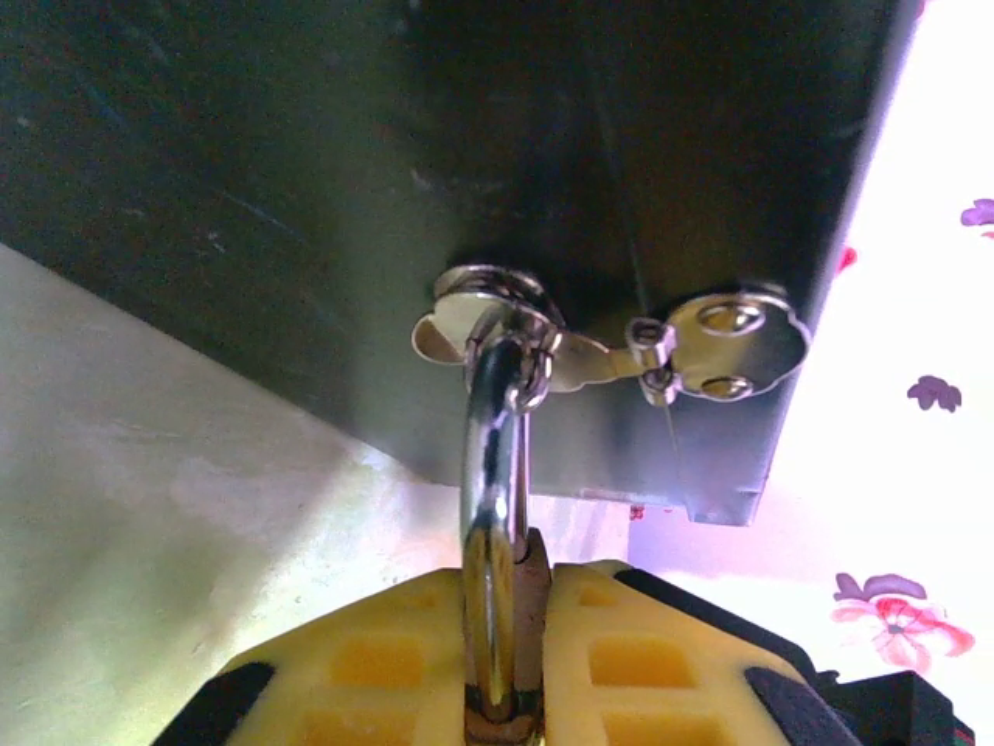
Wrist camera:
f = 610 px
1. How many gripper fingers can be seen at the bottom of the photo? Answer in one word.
Two
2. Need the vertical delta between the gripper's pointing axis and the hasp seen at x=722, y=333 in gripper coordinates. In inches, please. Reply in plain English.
Move 1.7 inches up.
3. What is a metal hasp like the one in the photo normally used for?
It is normally used to hold a lid or door shut, often with a padlock.
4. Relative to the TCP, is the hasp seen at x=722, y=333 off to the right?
yes
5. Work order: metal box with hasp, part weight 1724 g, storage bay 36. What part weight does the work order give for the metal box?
The work order gives a part weight of 1724 g.
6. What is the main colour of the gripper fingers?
The gripper fingers are mainly yellow.
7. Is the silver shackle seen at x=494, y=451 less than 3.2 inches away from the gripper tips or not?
yes
